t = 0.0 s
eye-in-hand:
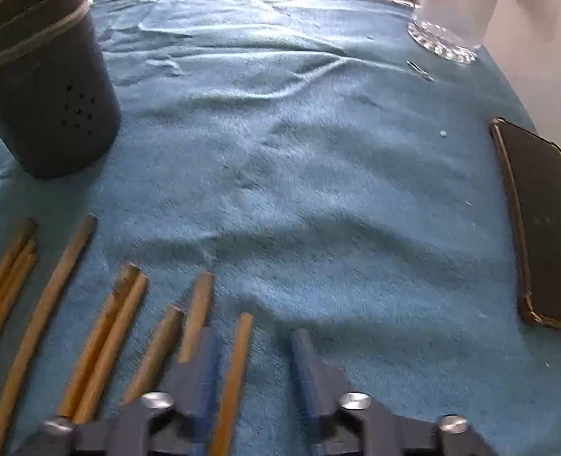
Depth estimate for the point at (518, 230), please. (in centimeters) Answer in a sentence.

From the lens, the point at (518, 230) is about 16.0 cm away.

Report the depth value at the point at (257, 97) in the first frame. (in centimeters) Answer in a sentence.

From the lens, the point at (257, 97) in the first frame is about 20.1 cm away.

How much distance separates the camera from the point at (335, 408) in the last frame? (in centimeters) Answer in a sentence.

Measured from the camera, the point at (335, 408) in the last frame is 7.0 cm away.

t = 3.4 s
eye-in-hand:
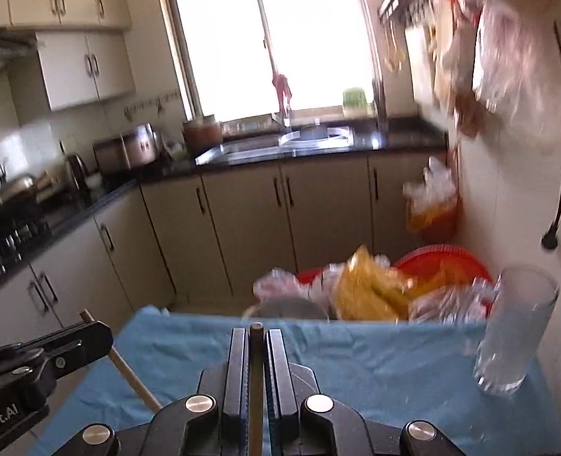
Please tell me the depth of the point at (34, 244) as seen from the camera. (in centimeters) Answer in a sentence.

The point at (34, 244) lies at roughly 96.6 cm from the camera.

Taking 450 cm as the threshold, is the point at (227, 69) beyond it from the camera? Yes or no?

no

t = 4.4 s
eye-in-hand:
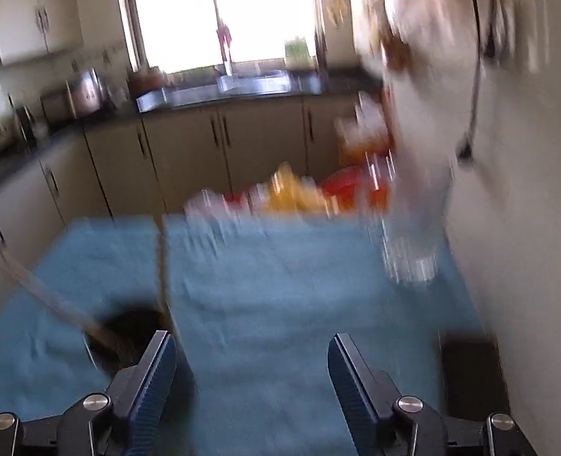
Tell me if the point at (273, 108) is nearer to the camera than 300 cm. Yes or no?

yes

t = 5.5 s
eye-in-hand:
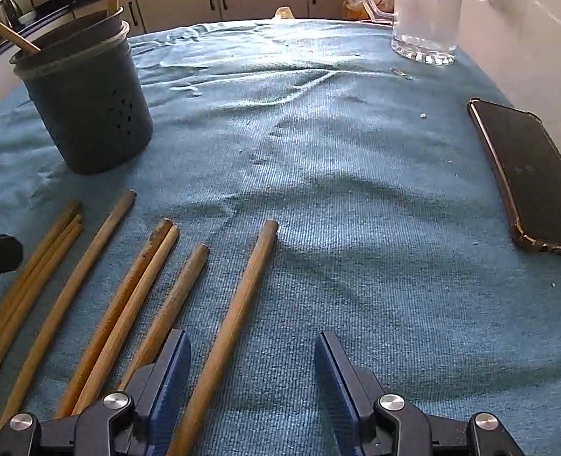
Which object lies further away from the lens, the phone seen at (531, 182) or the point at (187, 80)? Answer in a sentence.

Measured from the camera, the farther of the phone seen at (531, 182) and the point at (187, 80) is the point at (187, 80).

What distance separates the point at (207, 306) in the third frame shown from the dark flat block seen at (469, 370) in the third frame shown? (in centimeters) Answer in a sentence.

The dark flat block seen at (469, 370) in the third frame shown lies at a distance from the point at (207, 306) in the third frame shown of about 32.2 cm.

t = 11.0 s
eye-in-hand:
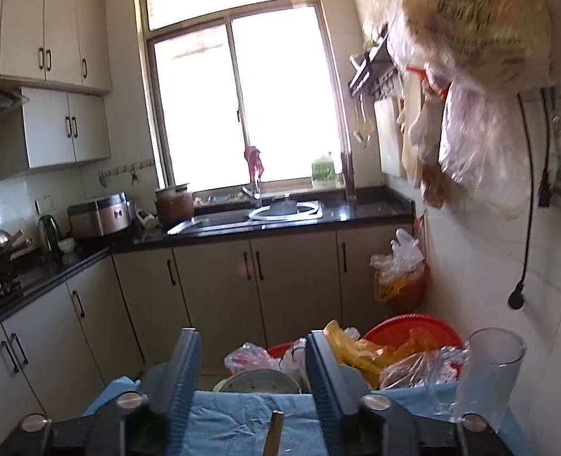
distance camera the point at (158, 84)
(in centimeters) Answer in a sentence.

Looking through the camera, the point at (158, 84) is about 192.3 cm away.

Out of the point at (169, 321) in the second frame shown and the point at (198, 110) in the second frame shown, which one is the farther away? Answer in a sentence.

Checking the point at (169, 321) in the second frame shown against the point at (198, 110) in the second frame shown, the farther from the camera turns out to be the point at (198, 110) in the second frame shown.

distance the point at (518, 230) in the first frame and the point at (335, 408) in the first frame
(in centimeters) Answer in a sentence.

A straight line from the point at (518, 230) in the first frame to the point at (335, 408) in the first frame would be 16.2 cm long.

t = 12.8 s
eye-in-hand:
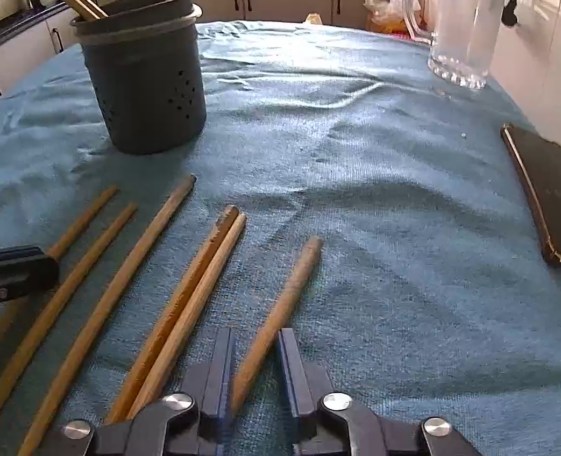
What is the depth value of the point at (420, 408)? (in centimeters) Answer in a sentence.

The camera sees the point at (420, 408) at a depth of 10.8 cm.

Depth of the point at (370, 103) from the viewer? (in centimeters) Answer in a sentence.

From where the picture was taken, the point at (370, 103) is about 26.3 cm away.

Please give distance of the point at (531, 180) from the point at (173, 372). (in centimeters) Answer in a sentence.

The point at (531, 180) and the point at (173, 372) sit about 26.7 cm from each other.

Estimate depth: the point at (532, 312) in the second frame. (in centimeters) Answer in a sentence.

From where the picture was taken, the point at (532, 312) in the second frame is about 27.3 cm away.

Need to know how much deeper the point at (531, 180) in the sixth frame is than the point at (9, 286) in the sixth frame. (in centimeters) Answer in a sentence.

The depth offset of the point at (531, 180) in the sixth frame relative to the point at (9, 286) in the sixth frame is 9.2 cm.

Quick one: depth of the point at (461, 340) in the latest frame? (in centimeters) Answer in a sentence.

The estimated depth of the point at (461, 340) in the latest frame from the camera is 12.7 cm.

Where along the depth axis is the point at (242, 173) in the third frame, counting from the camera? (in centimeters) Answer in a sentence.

The point at (242, 173) in the third frame has a depth from the camera of 152.4 cm.

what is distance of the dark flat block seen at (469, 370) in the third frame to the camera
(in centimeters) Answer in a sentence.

As far as I can tell, the dark flat block seen at (469, 370) in the third frame is 28.3 cm from the camera.

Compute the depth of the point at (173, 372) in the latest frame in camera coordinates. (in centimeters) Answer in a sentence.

Measured from the camera, the point at (173, 372) in the latest frame is 11.7 cm away.

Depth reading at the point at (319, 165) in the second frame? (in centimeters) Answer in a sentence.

The range from the camera to the point at (319, 165) in the second frame is 133.6 cm.

